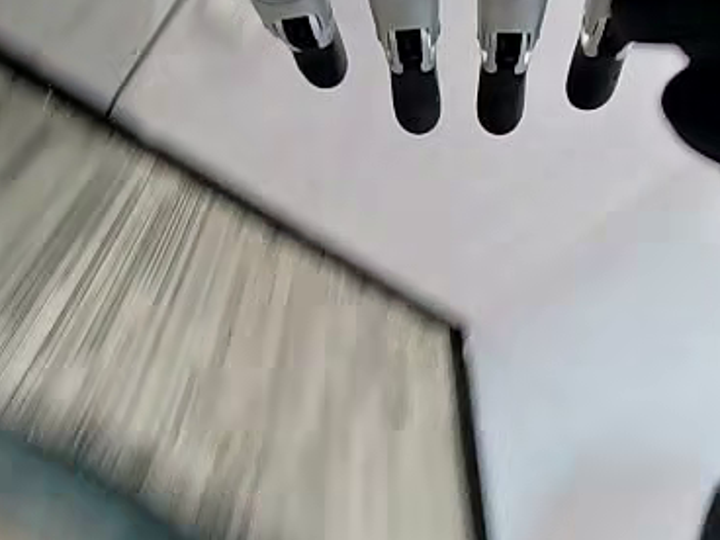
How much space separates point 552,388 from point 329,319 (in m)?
0.419

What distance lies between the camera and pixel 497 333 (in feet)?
3.666

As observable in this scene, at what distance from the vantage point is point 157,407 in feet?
2.724

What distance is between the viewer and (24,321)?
0.785m

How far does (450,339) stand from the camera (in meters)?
1.209

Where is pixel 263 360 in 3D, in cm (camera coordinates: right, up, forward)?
(-14.4, -13.9, 98.8)

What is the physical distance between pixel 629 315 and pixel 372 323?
1.632 ft

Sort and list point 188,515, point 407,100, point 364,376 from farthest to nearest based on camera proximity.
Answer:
point 364,376
point 188,515
point 407,100

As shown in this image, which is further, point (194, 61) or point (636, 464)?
point (194, 61)

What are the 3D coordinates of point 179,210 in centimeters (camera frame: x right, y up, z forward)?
(-28.7, 9.9, 105.9)

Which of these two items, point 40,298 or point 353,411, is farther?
point 353,411

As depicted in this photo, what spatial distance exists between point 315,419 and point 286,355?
0.115m

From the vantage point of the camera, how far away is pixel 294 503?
2.874 ft

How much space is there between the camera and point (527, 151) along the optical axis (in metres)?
0.989

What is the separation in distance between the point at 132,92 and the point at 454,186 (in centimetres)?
52.0

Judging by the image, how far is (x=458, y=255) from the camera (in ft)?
3.743

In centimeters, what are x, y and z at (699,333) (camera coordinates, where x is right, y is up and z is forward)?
(48.9, -9.3, 82.4)

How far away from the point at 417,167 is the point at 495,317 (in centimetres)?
33.5

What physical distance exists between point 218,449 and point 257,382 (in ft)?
0.420

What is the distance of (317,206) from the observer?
1085 millimetres

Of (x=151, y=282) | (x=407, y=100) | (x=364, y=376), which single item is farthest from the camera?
(x=364, y=376)

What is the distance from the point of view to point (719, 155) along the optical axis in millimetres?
76
